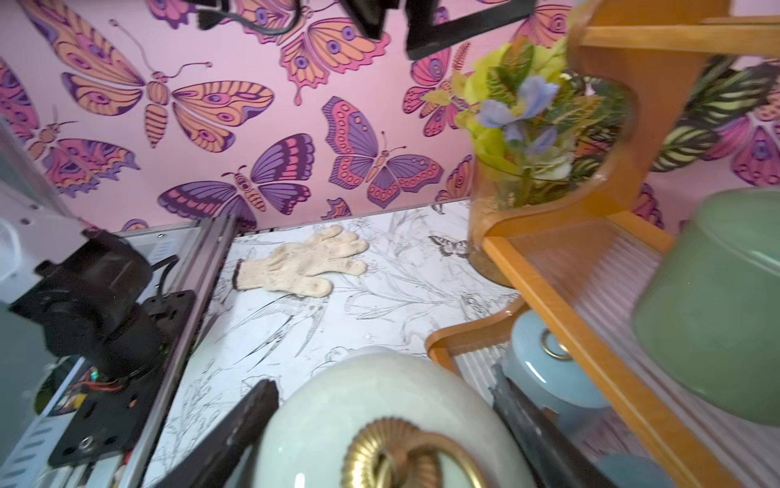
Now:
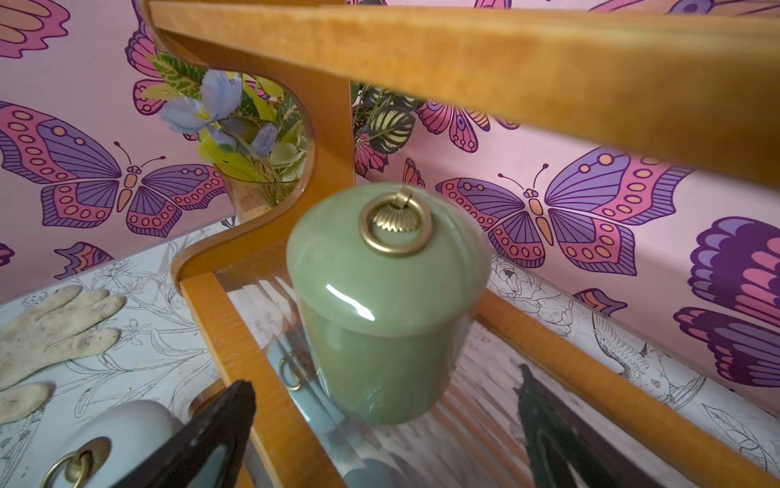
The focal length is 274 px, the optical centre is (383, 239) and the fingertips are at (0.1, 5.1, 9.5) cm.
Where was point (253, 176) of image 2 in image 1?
[515, 170]
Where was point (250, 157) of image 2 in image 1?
[525, 154]
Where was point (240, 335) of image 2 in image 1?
[547, 289]
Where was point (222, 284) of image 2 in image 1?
[517, 249]
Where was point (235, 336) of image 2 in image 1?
[544, 288]
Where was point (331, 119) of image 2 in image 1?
[653, 125]
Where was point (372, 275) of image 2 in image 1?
out of view
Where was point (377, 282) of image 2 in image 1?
out of view
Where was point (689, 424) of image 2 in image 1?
out of view
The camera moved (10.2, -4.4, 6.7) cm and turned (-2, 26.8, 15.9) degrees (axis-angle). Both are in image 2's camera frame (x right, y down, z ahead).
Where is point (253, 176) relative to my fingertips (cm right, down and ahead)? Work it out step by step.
Same point in image 1: (515, 170)
Lens distortion: small
Corrected for the turn = (515, 170) rotated by (2, -26.8, -15.9) degrees = (357, 152)
Parallax in x = 357 - 253 = 104 px
Pixels from centre = 357 - 383 = -26 px
Depth = (focal length * move right - pixels from centre * move ahead) / parallax = (274 * 10.2 - (-26) * 6.7) / 104 = (2794.8 - (-174.2)) / 104 = 2969 / 104 = 28.5 cm
Right of the camera ~ -13.5 cm
Down from the camera ~ -6.1 cm
From the fingertips = (right, down, depth) - fingertips = (-13.5, -6.1, 28.5) - (0.1, 5.1, 9.5) = (-13.6, -11.2, 19.0) cm
If I closed now, would that point be between the fingertips? no
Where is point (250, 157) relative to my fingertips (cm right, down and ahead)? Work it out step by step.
Same point in image 1: (525, 154)
Lens distortion: small
Corrected for the turn = (525, 154) rotated by (2, -26.8, -15.9) degrees = (361, 136)
Parallax in x = 361 - 250 = 111 px
Pixels from centre = 361 - 383 = -22 px
Depth = (focal length * move right - pixels from centre * move ahead) / parallax = (274 * 10.2 - (-22) * 6.7) / 111 = (2794.8 - (-147.4)) / 111 = 2942.2 / 111 = 26.5 cm
Right of the camera ~ -12.8 cm
Down from the camera ~ -7.4 cm
From the fingertips = (right, down, depth) - fingertips = (-12.8, -7.4, 26.5) - (0.1, 5.1, 9.5) = (-12.9, -12.5, 17.0) cm
If I closed now, would that point be between the fingertips? no
